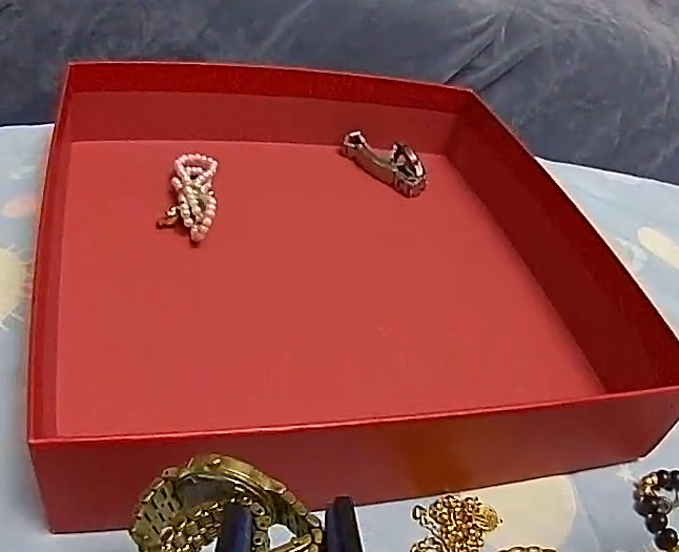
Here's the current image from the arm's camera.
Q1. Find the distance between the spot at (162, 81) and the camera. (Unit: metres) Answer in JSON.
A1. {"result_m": 0.334}

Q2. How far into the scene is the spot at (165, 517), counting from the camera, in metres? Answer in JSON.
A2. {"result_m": 0.122}

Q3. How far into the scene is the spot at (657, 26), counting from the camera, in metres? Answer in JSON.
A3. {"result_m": 1.032}

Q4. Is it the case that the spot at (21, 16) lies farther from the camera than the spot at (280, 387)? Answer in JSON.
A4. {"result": true}

